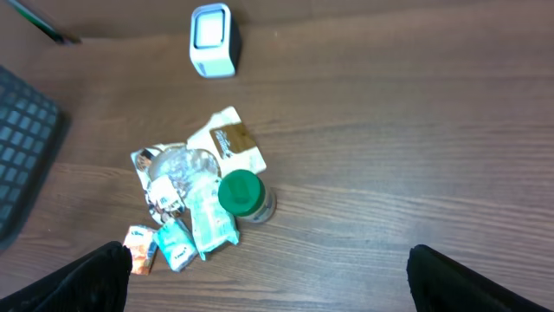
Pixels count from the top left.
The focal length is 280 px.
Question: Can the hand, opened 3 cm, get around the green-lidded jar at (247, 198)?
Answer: No

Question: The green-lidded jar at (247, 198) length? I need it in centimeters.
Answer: 9.6

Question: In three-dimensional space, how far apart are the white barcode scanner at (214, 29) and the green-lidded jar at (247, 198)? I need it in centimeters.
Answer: 37.0

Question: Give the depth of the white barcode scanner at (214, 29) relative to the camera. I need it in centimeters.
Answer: 56.8

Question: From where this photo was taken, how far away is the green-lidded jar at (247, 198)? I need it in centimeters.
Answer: 39.4

